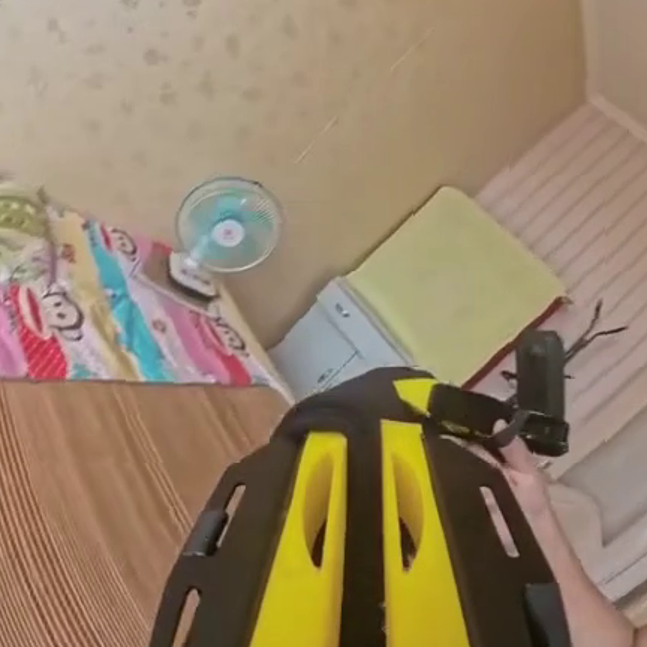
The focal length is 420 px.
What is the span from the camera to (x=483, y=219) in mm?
2398

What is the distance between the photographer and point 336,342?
249.4 centimetres

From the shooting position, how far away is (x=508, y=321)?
2222mm

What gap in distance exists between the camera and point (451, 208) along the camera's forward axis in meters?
2.48

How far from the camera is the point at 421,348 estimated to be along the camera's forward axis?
2377 millimetres

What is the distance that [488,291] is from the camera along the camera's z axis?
2.30 metres
